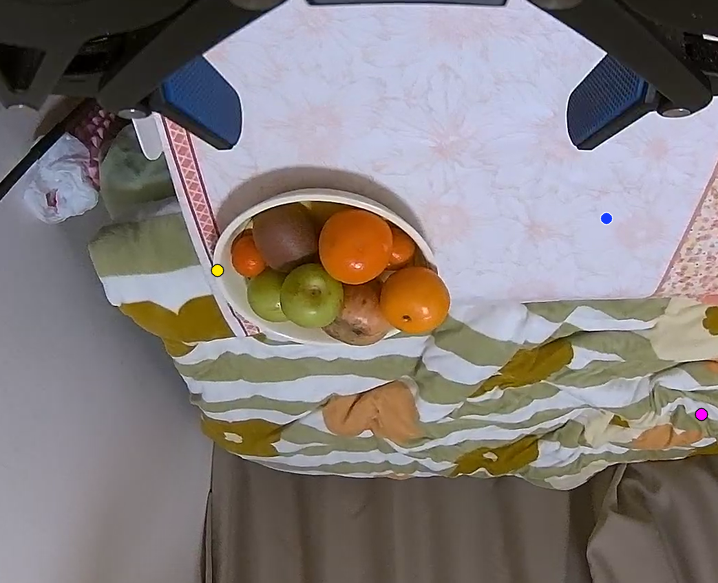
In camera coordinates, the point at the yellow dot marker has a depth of 0.454 metres.
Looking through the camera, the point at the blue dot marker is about 0.429 metres away.
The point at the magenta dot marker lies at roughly 1.005 metres from the camera.
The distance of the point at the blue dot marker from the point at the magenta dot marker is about 0.901 metres.
